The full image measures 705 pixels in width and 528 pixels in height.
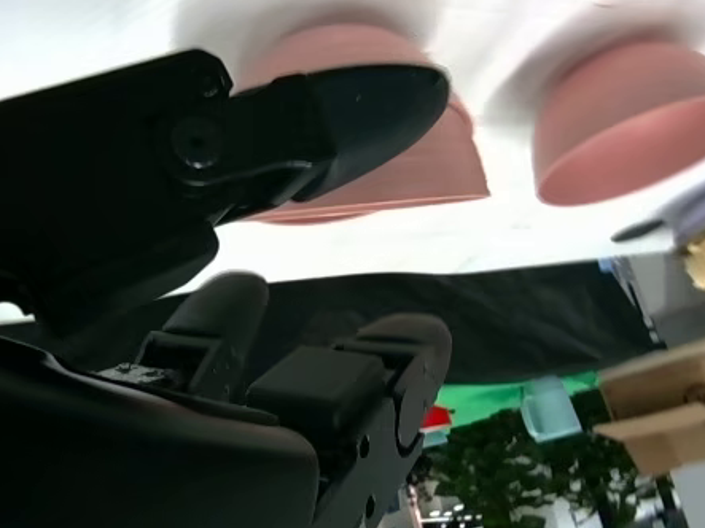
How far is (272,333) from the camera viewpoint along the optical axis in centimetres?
82.4

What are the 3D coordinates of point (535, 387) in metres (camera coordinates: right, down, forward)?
(0.296, 0.200, 1.018)

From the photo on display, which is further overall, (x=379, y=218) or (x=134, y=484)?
(x=379, y=218)

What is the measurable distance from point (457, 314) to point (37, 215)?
0.92 metres

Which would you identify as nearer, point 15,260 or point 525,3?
point 15,260

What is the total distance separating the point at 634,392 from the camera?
2.17m

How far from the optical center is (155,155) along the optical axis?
0.08 metres

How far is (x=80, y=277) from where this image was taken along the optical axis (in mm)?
72

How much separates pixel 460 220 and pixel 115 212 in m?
0.53

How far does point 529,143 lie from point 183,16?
0.29 meters

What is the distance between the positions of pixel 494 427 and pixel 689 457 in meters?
1.99

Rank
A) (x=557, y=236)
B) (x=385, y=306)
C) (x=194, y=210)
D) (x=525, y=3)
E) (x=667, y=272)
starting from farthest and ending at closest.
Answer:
1. (x=667, y=272)
2. (x=385, y=306)
3. (x=557, y=236)
4. (x=525, y=3)
5. (x=194, y=210)

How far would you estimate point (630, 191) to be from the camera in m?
0.42

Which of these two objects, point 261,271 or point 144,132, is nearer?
point 144,132

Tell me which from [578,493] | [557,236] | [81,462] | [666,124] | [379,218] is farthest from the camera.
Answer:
[578,493]

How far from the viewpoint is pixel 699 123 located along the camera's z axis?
1.214 feet

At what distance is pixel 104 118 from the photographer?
0.08 meters

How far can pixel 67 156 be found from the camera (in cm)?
7.3

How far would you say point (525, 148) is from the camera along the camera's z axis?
1.553 feet

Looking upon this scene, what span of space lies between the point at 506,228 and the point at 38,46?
18.98 inches

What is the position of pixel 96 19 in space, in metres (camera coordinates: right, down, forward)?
(-0.104, -0.099, 0.253)

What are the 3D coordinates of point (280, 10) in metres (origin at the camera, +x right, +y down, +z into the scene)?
(-0.031, -0.110, 0.275)

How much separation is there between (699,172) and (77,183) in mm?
636
